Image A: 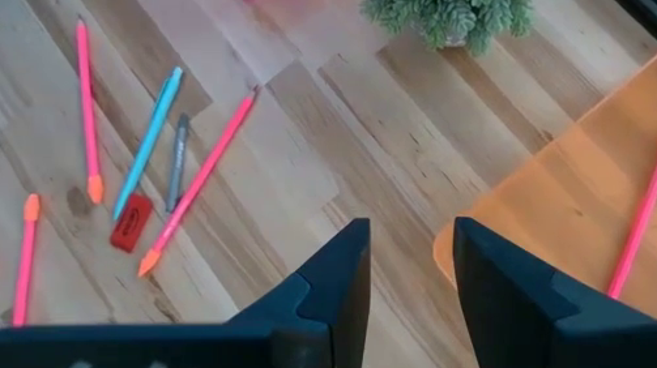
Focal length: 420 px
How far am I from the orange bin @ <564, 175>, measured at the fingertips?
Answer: 27.0 cm
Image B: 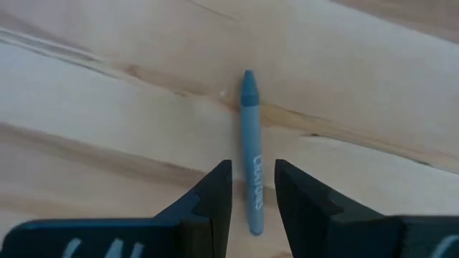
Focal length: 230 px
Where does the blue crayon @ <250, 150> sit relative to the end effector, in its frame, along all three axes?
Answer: left 0.3 cm, up 0.9 cm, forward 0.1 cm
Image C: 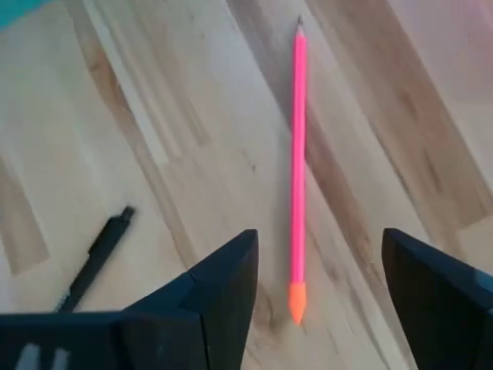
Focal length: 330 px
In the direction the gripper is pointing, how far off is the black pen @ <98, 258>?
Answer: 8.8 cm
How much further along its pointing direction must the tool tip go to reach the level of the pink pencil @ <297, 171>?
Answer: 9.4 cm
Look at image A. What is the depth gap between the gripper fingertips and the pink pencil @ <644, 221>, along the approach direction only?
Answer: 19.0 cm
